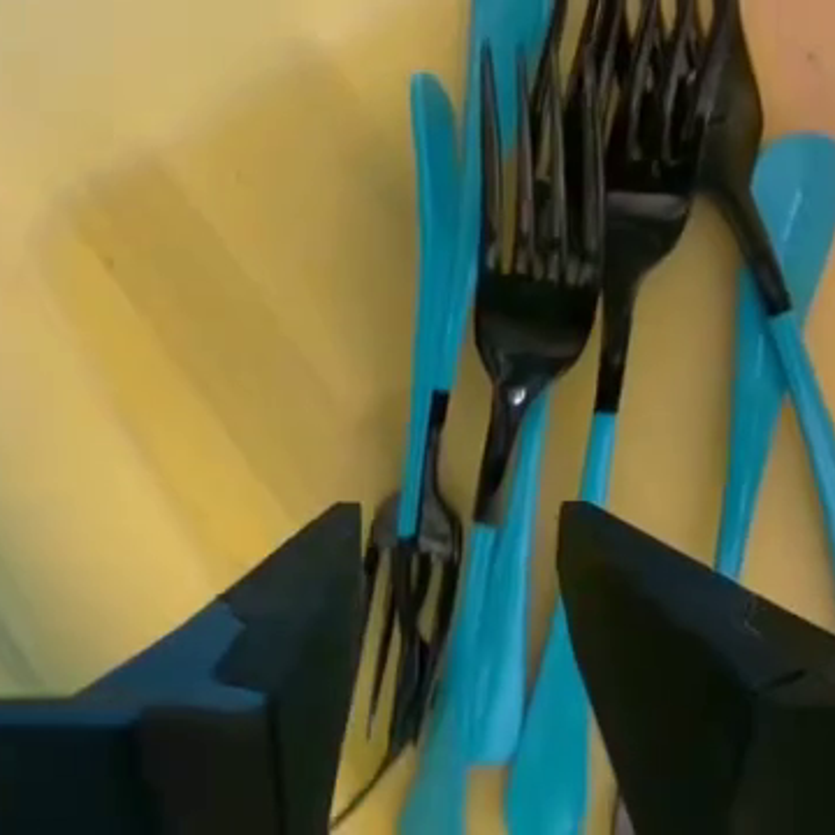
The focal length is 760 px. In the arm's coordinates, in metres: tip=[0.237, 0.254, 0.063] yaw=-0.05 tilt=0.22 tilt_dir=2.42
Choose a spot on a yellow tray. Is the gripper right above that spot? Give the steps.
Yellow tray: pixel (15, 302)
Spot straight below the gripper: (503, 443)
Offset right in the picture ≈ -0.116 m
Offset up in the picture ≈ 0.029 m
Picture right, in the arm's axes = (cos(yaw), sin(yaw)) = (cos(-0.05), sin(-0.05)) = (0.999, -0.050)
Picture up, in the arm's axes = (-sin(yaw), cos(yaw)) = (0.050, 0.999)
Move = offset right × picture right + offset up × picture up = -0.116 × (0.999, -0.050) + 0.029 × (0.050, 0.999) = (-0.114, 0.035) m
New position = tip + move = (0.237, 0.254) + (-0.114, 0.035) = (0.123, 0.289) m
Length of the move = √((-0.114)² + 0.035²) = 0.119 m
Lined up (within 0.02 m)? 0.119 ≥ 0.02, so no
